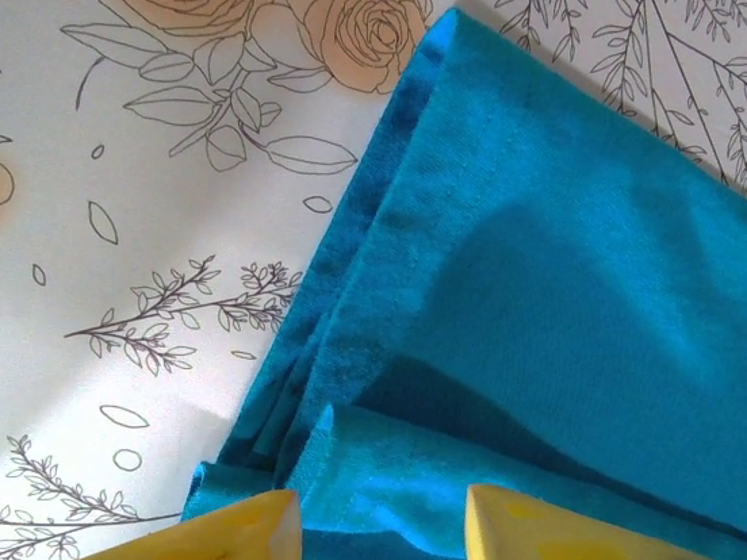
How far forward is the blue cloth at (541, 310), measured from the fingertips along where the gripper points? roughly 2.1 inches
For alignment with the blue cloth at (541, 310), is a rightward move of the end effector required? yes
